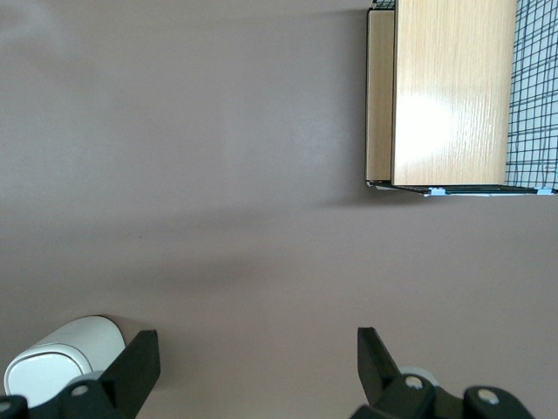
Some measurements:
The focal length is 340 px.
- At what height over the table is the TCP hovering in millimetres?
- The fingertips are 461 mm off the table.
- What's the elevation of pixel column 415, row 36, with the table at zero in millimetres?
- Measured up from the table, pixel column 415, row 36 is at 152 mm.
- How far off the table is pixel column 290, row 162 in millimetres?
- Relative to the table, the height of pixel column 290, row 162 is 0 mm.
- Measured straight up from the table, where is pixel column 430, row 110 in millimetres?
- Measured up from the table, pixel column 430, row 110 is at 154 mm.
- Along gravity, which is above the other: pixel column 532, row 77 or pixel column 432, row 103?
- The one that's higher is pixel column 532, row 77.
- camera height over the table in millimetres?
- The camera is 608 mm above the table.
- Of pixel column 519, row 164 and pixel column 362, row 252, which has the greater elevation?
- Of pixel column 519, row 164 and pixel column 362, row 252, pixel column 519, row 164 is higher.
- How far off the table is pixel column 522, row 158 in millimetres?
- Measured up from the table, pixel column 522, row 158 is at 180 mm.
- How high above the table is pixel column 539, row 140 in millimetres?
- Relative to the table, the height of pixel column 539, row 140 is 204 mm.
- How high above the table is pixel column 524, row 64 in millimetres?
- Relative to the table, the height of pixel column 524, row 64 is 167 mm.
